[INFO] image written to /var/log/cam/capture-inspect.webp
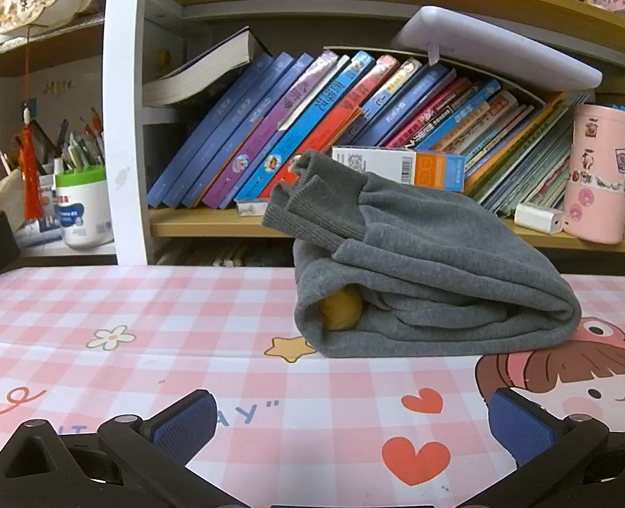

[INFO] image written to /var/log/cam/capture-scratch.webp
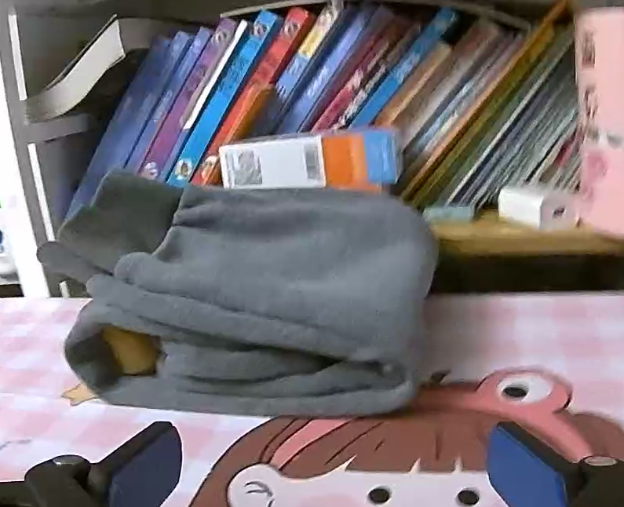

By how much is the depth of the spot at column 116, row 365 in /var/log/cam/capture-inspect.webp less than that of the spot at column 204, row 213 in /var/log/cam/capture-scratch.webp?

0.108 m

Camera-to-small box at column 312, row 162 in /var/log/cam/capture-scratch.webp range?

0.453 m

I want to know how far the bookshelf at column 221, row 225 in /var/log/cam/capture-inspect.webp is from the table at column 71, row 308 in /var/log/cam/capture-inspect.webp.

0.183 m

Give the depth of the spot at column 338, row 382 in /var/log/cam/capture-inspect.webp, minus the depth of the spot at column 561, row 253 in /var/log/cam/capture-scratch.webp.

-0.188 m

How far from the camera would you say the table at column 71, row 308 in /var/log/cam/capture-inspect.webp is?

0.331 m

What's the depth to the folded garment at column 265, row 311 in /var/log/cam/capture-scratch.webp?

0.277 m

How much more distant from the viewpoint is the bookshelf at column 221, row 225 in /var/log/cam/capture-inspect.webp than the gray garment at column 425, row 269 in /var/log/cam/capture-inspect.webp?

0.202 m

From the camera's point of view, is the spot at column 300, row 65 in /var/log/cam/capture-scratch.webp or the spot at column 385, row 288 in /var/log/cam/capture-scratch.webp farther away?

the spot at column 300, row 65 in /var/log/cam/capture-scratch.webp

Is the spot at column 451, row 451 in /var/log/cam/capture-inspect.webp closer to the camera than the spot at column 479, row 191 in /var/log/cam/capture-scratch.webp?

yes

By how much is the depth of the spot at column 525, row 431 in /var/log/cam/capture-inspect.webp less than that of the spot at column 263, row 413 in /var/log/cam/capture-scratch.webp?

0.199 m

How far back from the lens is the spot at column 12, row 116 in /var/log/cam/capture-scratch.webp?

0.492 m

